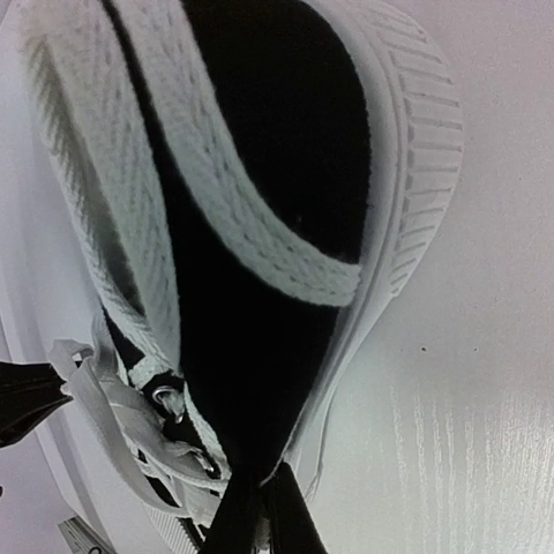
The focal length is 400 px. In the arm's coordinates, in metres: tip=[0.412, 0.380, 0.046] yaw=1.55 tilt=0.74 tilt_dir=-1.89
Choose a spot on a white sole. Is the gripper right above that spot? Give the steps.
White sole: pixel (417, 129)
Spot straight below the gripper: (356, 402)
Gap right in the image ≈ 0.019 m
Gap up in the image ≈ 0.085 m
Image right, in the arm's axes = (cos(yaw), sin(yaw)) = (cos(1.55), sin(1.55)) = (0.021, 1.000)
Image up, in the arm's axes = (-sin(yaw), cos(yaw)) = (-1.000, 0.021)
Move = gap right * image right + gap up * image up = 0.019 * (0.021, 1.000) + 0.085 * (-1.000, 0.021) = (-0.085, 0.021) m
Goal = tip + move = (0.412, 0.380) + (-0.085, 0.021) = (0.327, 0.401) m
Distance to move = sqrt((-0.085)^2 + 0.021^2) = 0.088 m
Lined up (within 0.02 m)? 0.088 >= 0.02, so no
